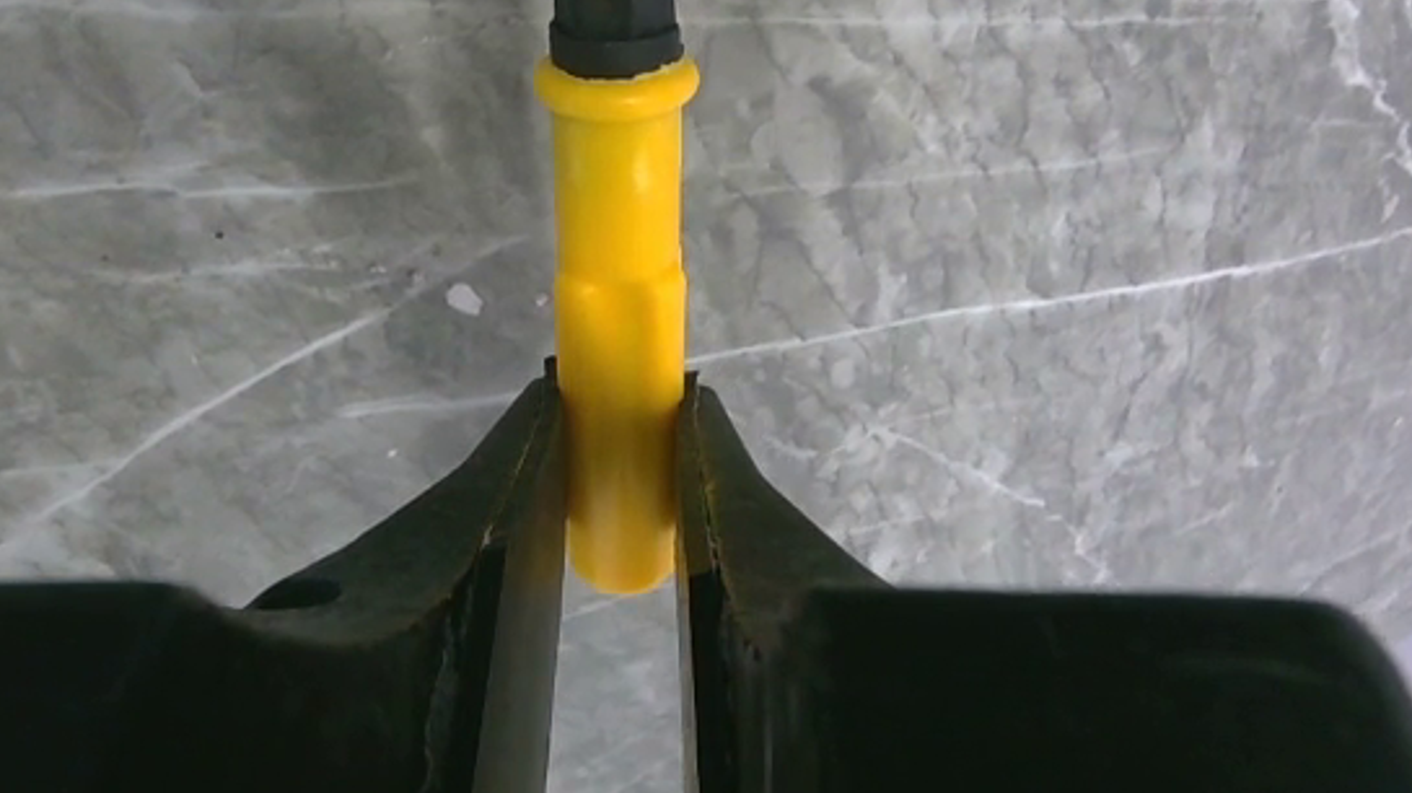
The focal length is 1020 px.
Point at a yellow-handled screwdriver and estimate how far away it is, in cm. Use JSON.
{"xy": [617, 76], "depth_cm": 11.2}
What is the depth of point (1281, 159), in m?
0.26
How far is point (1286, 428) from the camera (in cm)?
35.8
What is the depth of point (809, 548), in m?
0.09
